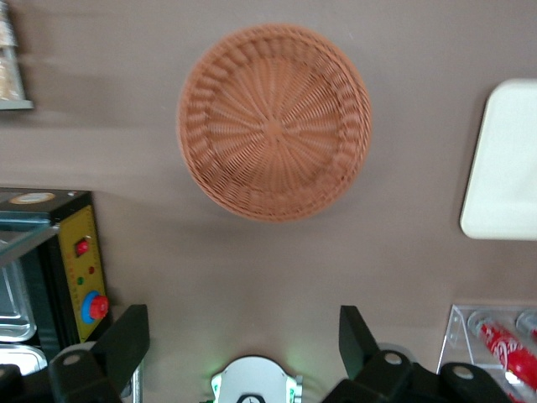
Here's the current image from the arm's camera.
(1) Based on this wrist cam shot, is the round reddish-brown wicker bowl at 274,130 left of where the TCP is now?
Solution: No
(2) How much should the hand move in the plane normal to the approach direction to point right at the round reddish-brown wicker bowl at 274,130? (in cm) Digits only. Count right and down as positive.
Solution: [2.1, -11.2]
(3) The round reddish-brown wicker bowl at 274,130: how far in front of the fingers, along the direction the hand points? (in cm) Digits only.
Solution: 39.3
